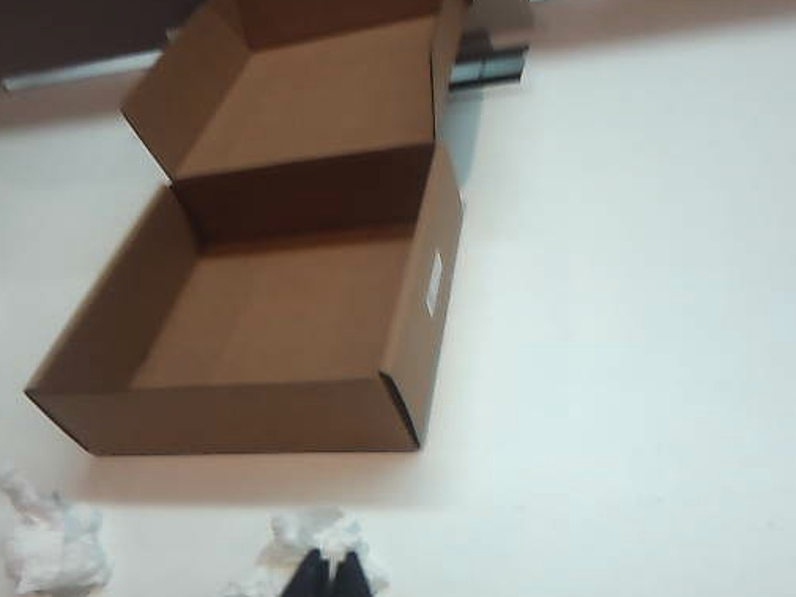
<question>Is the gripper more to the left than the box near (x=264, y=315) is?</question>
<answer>No.</answer>
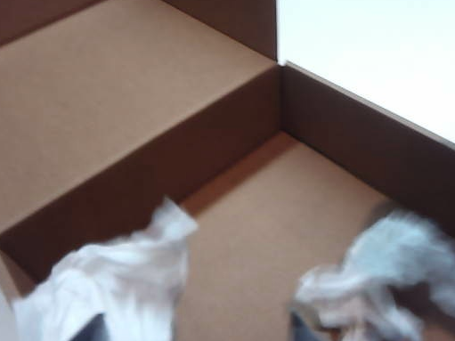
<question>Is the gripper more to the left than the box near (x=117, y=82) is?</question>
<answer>No.</answer>
